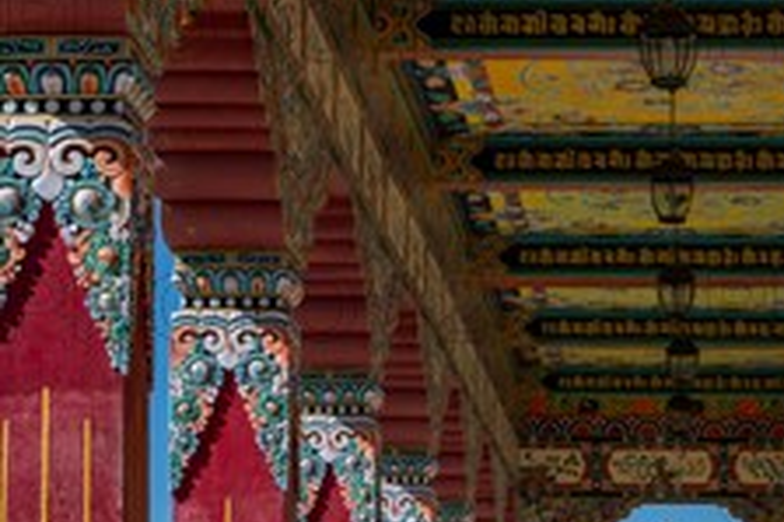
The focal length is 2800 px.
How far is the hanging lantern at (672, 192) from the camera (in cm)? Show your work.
Edges: (672, 147), (672, 227)
Physical size ≈ 40.0 cm
Apparent size = 227 − 147 = 80 px
Distance from the camera = focal length × physical size ÷ apparent size = 2800 × 40.0 ÷ 80 = 1400.0 cm
